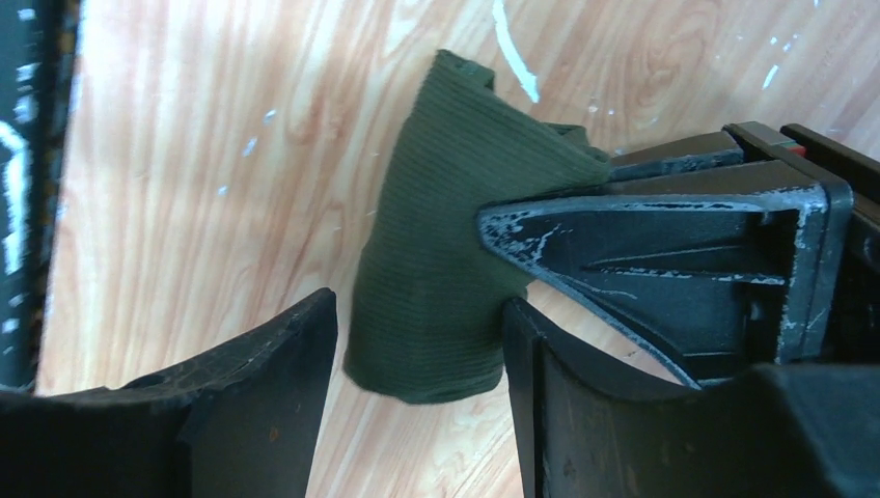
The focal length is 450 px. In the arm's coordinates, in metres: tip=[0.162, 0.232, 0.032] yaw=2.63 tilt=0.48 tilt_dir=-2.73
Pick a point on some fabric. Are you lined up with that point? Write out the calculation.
Fabric: pixel (477, 156)
Going straight down, the gripper lands at: (417, 300)
Gap right in the picture ~ 0.018 m
Gap up in the picture ~ 0.049 m
Picture right, in the arm's axes = (cos(yaw), sin(yaw)) = (cos(2.63), sin(2.63)) = (-0.872, 0.490)
Picture up, in the arm's axes = (-sin(yaw), cos(yaw)) = (-0.490, -0.872)
Move = gap right * picture right + gap up * picture up = 0.018 * (-0.872, 0.490) + 0.049 * (-0.490, -0.872) = (-0.040, -0.034) m
Goal = tip + move = (0.162, 0.232) + (-0.040, -0.034) = (0.122, 0.198) m
Distance to move = sqrt((-0.040)**2 + (-0.034)**2) = 0.052 m
Lined up (within 0.02 m)? 0.052 >= 0.02, so no
